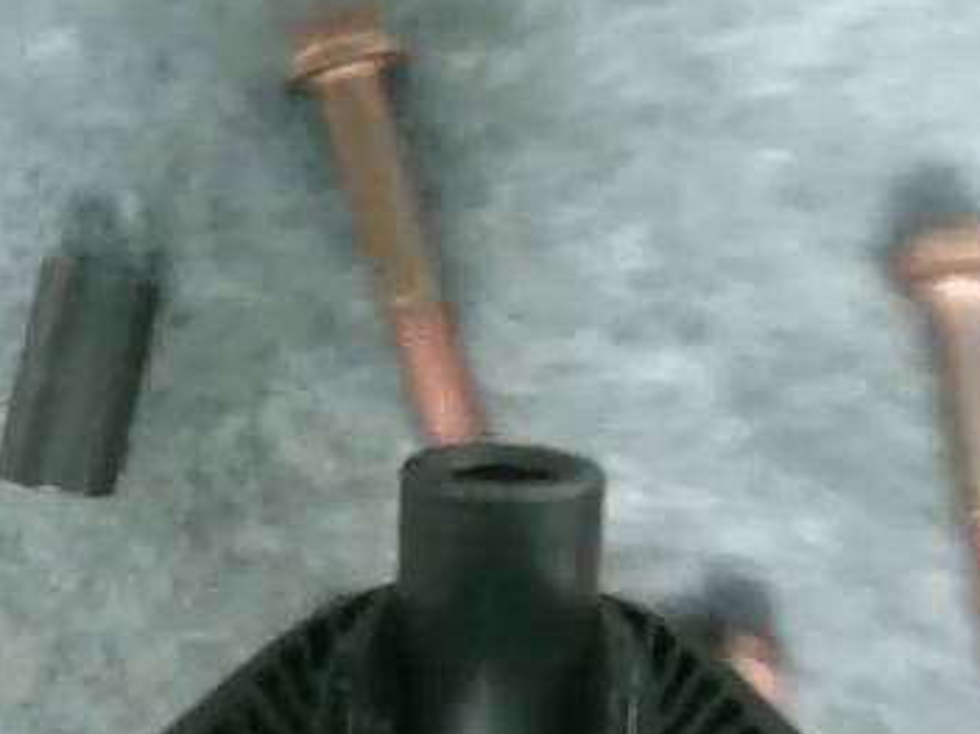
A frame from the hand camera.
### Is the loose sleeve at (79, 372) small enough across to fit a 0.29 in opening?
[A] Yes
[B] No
[B] No

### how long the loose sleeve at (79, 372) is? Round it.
2 in

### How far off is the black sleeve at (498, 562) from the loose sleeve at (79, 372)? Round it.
4 in

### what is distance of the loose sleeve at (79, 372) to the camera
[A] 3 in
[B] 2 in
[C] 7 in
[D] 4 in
[C] 7 in

